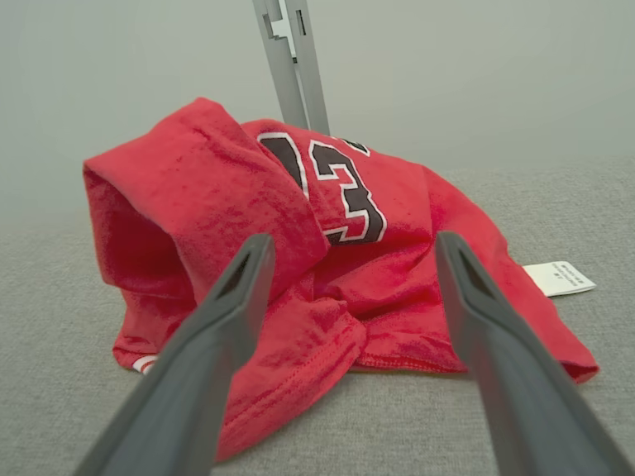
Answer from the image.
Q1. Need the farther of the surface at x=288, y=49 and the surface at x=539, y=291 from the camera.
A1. The surface at x=288, y=49 is the farther one.

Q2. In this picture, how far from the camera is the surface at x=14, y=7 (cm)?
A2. I'd say 66.0 centimetres.

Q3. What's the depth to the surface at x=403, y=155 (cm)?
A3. I'd say 70.2 centimetres.

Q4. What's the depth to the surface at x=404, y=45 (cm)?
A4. 59.6 centimetres.

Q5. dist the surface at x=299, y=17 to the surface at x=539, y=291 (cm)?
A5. Roughly 54.3 centimetres in a straight line.

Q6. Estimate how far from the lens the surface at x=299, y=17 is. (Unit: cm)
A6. Approximately 59.9 centimetres.

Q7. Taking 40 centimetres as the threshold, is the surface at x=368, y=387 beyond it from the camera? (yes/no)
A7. no

